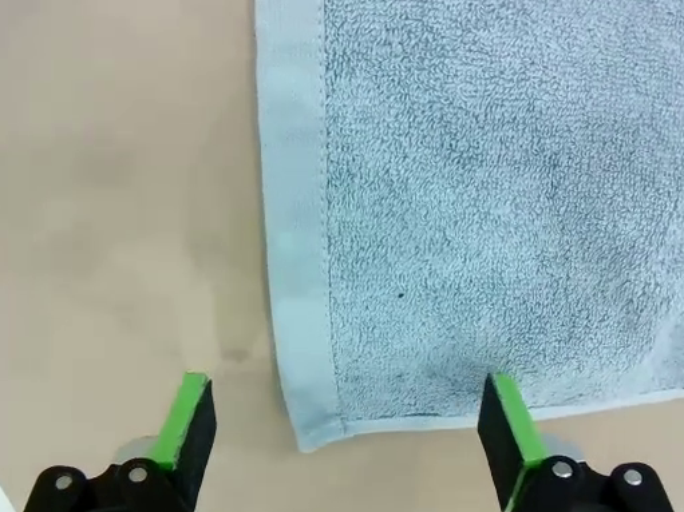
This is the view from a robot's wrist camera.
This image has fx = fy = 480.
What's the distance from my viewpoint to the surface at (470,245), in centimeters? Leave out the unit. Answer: 14.0
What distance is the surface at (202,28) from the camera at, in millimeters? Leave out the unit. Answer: 118
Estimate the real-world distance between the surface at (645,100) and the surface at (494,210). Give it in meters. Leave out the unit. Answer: 0.060
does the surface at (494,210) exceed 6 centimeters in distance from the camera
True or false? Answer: true
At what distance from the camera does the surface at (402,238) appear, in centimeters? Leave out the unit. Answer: 14.0
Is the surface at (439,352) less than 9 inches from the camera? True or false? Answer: true
